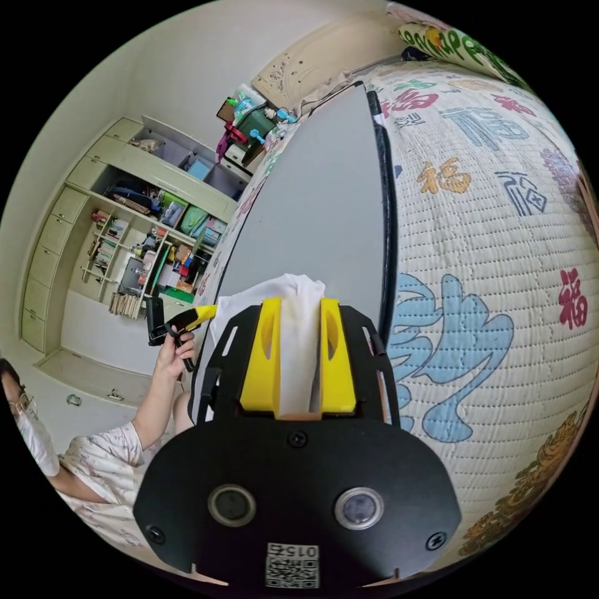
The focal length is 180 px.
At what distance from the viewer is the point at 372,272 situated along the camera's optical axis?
205 mm

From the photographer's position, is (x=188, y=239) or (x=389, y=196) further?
(x=188, y=239)

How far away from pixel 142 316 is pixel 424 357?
4.063 metres

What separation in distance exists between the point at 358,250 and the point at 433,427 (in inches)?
9.14

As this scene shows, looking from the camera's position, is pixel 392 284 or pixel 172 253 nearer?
pixel 392 284

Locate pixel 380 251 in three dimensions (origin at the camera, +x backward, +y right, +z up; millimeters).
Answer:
(-205, 103, 70)

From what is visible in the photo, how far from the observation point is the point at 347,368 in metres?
0.073

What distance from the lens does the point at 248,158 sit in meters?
1.878

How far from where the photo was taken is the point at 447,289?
152 mm

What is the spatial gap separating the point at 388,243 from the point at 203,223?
3.588m

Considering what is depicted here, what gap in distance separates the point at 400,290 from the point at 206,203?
3.621 meters

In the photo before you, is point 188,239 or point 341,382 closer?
point 341,382

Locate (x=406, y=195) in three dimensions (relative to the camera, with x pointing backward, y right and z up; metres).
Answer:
(-0.209, 0.162, 0.169)

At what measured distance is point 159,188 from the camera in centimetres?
210.0

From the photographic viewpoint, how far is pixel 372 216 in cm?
22.6

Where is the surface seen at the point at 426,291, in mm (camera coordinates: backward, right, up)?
(-169, 142, 17)

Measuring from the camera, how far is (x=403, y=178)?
21.8 cm

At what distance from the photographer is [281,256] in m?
0.369

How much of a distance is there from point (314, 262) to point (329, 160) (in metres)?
0.321

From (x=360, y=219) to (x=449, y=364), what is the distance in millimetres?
225

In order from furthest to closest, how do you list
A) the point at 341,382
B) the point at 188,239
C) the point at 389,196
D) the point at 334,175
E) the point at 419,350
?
the point at 188,239, the point at 334,175, the point at 389,196, the point at 419,350, the point at 341,382

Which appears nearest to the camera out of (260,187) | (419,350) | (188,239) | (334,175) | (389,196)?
(419,350)

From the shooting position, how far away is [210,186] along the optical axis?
2652mm
